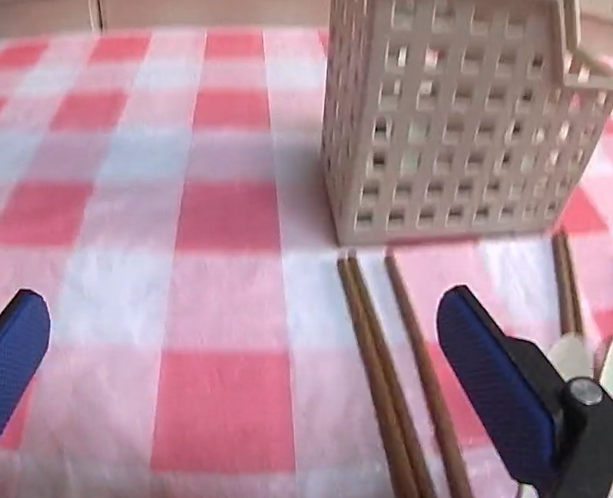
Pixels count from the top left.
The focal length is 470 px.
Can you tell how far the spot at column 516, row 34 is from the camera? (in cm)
16.9 centimetres.

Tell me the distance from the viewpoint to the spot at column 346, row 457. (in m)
0.181 metres.

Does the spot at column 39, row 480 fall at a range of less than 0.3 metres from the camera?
Yes.

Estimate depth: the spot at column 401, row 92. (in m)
0.185 metres.

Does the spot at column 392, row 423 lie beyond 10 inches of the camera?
No.

